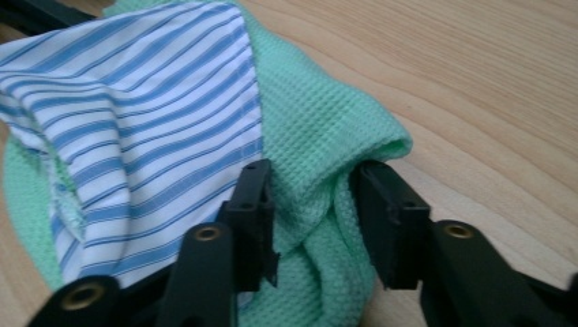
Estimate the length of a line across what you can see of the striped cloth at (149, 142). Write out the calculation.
Physical span ≈ 7.5 cm
Endpoints: (46, 170), (259, 114)
Span in pixels = √((259 - 46)² + (170 - 114)²) = 220 px
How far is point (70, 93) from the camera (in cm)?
10.6
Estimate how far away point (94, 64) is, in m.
0.12
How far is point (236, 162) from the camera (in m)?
0.10
